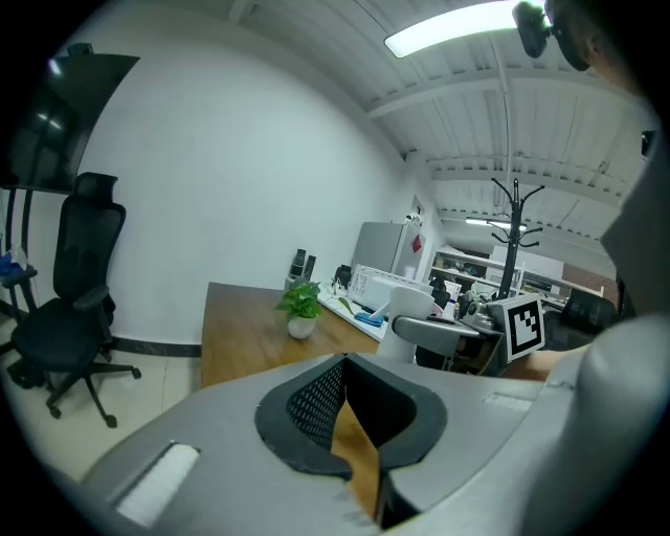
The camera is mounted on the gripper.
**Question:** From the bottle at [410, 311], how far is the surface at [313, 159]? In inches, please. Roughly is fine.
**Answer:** ~53 inches

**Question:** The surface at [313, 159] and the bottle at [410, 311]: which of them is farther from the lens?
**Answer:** the surface at [313, 159]

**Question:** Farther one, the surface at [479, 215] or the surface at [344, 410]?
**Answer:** the surface at [479, 215]

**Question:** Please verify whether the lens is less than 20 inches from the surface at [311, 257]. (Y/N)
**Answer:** N

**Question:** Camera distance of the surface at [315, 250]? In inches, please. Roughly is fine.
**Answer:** ~53 inches

